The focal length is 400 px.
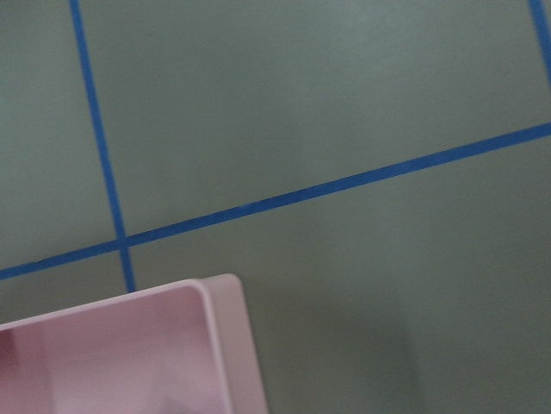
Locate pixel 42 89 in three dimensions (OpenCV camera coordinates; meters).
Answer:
(-0.239, -0.119, 0.406)

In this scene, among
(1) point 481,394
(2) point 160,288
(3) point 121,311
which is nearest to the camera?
(2) point 160,288

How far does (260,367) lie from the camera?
1.175 feet

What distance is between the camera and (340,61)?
350mm

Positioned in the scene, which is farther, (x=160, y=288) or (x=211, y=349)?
(x=211, y=349)

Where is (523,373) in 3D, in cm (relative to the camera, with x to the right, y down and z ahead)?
(20.0, 13.6, 31.8)

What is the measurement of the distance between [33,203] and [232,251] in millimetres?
216

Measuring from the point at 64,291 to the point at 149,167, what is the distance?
0.15 m

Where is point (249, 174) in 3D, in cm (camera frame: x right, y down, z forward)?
(-2.4, -2.8, 36.3)

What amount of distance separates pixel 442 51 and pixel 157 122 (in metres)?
0.26

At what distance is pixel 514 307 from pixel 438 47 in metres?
0.22

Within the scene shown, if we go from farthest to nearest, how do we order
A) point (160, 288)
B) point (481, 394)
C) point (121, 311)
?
point (121, 311) → point (481, 394) → point (160, 288)

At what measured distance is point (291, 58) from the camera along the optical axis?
35.9cm

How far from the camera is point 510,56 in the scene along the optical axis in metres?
0.33

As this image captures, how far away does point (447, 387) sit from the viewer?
329 mm

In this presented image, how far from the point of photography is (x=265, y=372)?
0.36 m

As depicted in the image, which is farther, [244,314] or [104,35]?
[104,35]

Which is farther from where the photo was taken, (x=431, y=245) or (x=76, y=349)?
(x=76, y=349)

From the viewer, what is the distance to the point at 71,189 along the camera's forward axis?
397 mm

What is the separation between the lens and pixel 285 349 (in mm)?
354

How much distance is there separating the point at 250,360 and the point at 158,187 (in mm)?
180

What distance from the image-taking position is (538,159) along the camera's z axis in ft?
1.05

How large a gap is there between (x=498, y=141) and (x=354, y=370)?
0.23 metres
